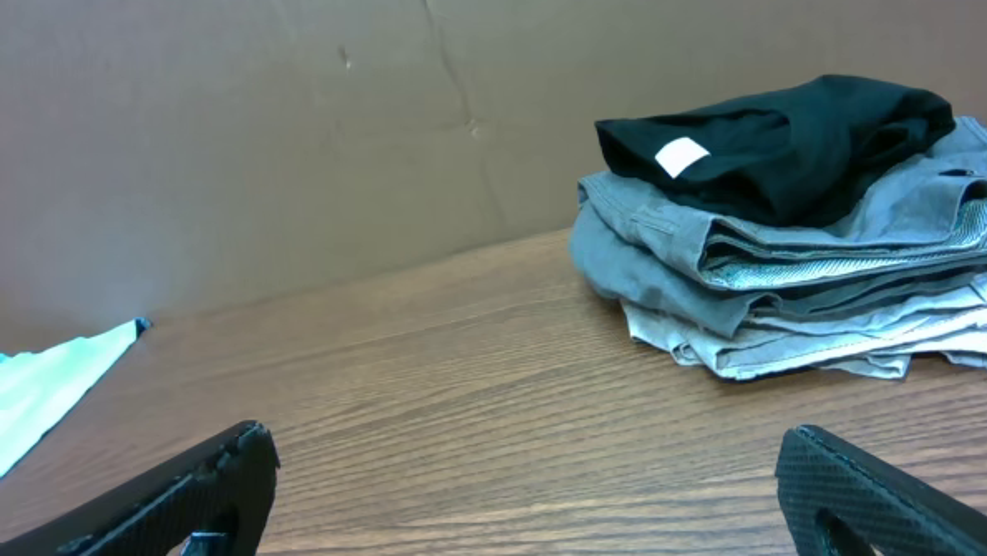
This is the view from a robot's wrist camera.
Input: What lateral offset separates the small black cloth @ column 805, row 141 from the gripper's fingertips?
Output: right by 0.18 metres
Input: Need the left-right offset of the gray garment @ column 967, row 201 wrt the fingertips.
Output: right by 0.24 metres
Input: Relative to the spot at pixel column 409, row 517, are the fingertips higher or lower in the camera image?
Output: higher
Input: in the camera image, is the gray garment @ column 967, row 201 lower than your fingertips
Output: no
